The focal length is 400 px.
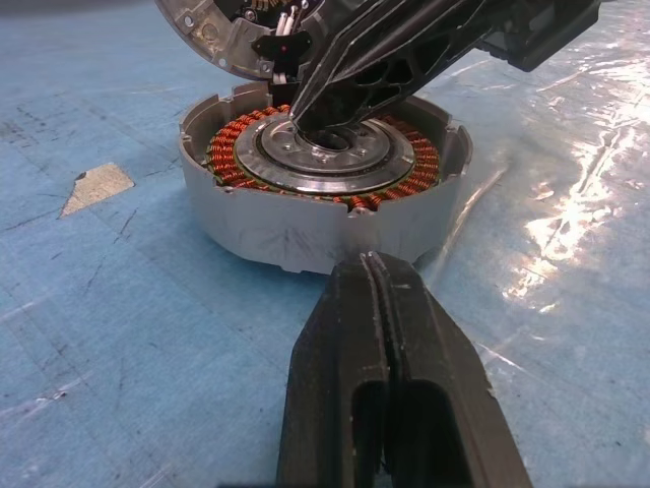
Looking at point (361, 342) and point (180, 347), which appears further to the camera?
point (180, 347)

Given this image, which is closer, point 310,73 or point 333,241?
point 333,241

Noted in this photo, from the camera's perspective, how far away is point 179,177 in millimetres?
165

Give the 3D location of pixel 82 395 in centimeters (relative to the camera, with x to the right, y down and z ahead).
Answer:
(-5.6, 3.5, 9.2)

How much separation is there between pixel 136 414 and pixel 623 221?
180 millimetres

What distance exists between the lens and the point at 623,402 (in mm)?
99

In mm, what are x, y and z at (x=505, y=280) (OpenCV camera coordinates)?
(58, 11, 129)

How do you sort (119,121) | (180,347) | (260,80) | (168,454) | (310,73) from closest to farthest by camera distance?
(168,454)
(180,347)
(310,73)
(260,80)
(119,121)

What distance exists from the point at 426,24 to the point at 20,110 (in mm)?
211

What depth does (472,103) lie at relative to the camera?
0.24m

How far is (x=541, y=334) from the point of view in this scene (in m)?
0.11

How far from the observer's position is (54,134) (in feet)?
0.62

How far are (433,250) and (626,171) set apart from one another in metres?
0.12

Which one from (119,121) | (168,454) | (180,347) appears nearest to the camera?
(168,454)

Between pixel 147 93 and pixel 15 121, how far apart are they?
0.07m

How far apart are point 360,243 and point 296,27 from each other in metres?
0.10

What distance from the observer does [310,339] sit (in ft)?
0.24

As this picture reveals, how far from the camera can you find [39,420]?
8.8 cm

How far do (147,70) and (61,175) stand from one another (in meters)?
0.12

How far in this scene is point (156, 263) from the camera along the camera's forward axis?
127 millimetres

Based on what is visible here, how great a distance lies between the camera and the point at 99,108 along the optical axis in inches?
8.33

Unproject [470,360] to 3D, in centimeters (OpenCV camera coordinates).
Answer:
(2.3, 1.8, 6.5)

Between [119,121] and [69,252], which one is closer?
[69,252]
